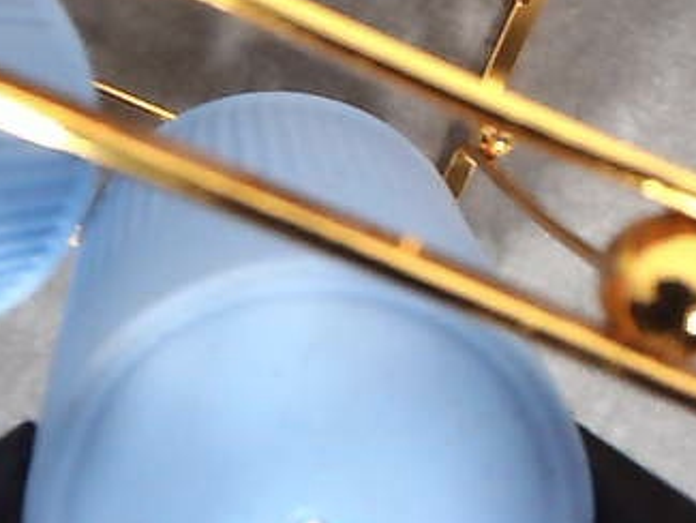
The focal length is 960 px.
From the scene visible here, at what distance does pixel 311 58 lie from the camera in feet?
0.715

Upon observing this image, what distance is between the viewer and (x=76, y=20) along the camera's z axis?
8.35 inches

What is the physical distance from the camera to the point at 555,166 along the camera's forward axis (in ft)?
0.753

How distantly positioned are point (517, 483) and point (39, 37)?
0.117 m

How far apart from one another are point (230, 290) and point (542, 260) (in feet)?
0.528

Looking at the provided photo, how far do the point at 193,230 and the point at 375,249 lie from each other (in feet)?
0.067

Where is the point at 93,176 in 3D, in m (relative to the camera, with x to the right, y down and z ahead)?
(-0.047, -0.016, 0.174)

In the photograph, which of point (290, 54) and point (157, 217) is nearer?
point (157, 217)

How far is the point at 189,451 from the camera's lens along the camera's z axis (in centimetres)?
8.8

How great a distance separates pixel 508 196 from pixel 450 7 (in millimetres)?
45

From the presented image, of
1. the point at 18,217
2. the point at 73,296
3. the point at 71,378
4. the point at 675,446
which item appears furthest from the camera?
the point at 675,446

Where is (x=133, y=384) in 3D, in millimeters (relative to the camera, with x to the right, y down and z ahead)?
(-19, 11, 86)

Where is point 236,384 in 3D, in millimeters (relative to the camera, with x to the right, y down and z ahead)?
(-10, 11, 87)

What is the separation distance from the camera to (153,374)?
86 millimetres

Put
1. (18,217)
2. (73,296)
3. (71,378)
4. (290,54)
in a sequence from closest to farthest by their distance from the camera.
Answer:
(71,378)
(73,296)
(18,217)
(290,54)

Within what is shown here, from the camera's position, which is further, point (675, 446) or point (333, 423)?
point (675, 446)

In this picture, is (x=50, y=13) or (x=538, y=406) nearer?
(x=538, y=406)

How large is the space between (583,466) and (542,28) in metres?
0.143

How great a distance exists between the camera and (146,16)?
0.701ft

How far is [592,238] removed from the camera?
23.5 cm

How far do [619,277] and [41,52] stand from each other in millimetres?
107

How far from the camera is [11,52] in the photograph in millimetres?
156

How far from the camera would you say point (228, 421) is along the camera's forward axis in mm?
88
